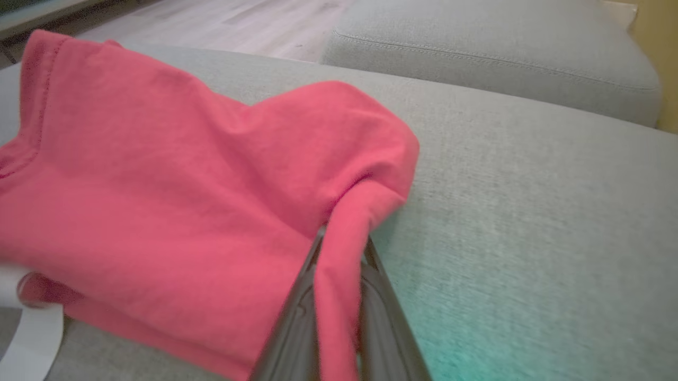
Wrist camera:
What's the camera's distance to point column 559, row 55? 36.1 cm
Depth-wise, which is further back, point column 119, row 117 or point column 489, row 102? Point column 489, row 102
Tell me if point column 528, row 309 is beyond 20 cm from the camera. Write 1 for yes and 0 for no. 0
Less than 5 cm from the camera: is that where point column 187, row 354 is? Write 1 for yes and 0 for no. 0
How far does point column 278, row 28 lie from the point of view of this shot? 137.6 cm
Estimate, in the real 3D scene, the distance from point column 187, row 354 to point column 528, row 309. 13.4 cm
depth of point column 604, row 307 10.3 cm
